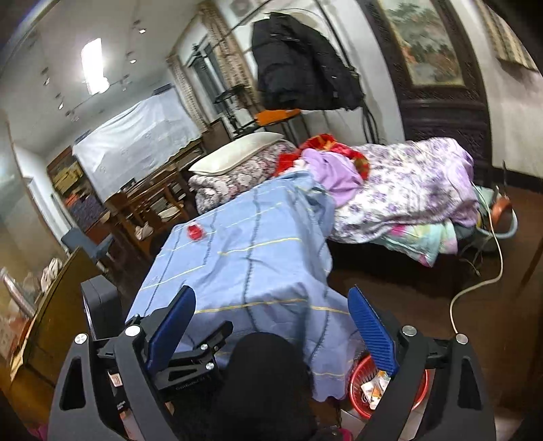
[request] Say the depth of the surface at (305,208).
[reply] 0.705 m
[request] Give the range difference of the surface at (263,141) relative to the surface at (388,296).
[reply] 0.777 m
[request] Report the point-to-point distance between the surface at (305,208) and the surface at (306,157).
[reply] 0.305 m
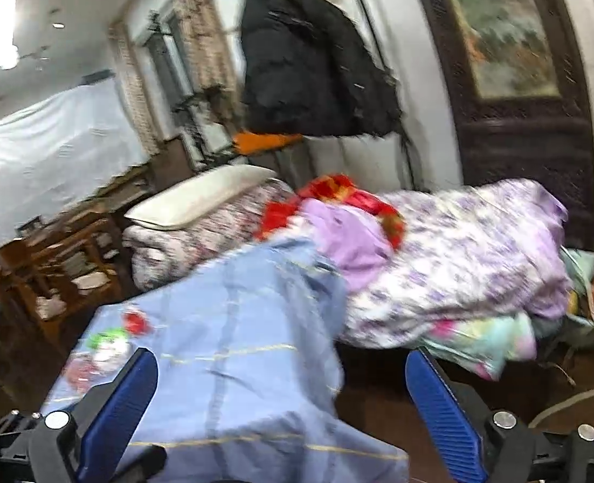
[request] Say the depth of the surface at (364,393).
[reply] 0.897 m
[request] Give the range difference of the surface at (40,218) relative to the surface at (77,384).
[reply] 1.775 m
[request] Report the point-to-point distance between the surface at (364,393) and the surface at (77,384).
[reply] 0.764 m
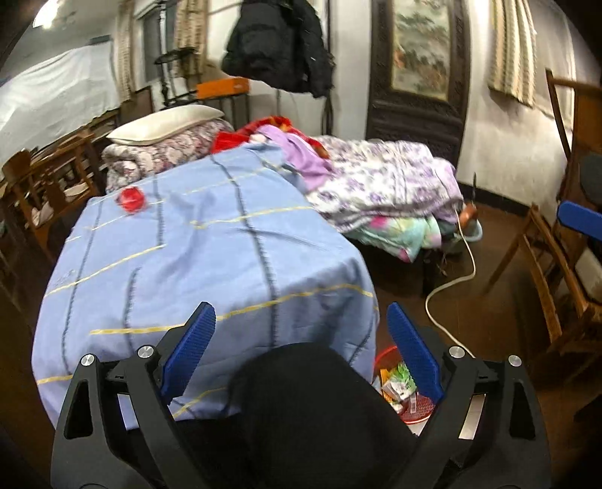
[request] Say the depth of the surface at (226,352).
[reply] 0.233 m
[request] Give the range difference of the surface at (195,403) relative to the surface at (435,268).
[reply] -0.662 m
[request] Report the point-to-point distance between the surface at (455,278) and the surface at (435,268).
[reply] 0.115 m
